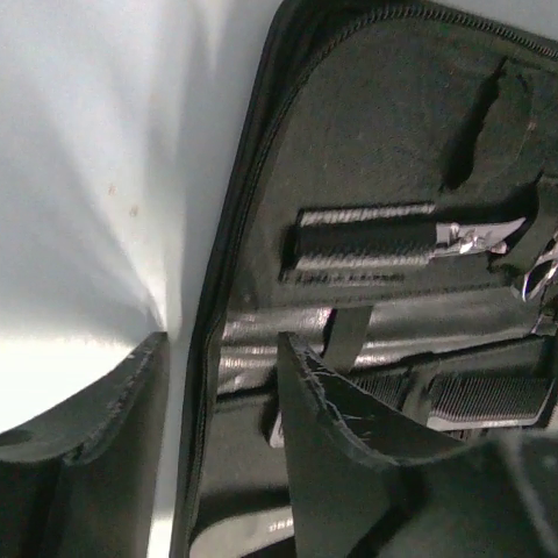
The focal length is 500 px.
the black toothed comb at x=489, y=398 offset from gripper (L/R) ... right 13.0 centimeters
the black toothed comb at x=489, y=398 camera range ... 24.3 centimeters
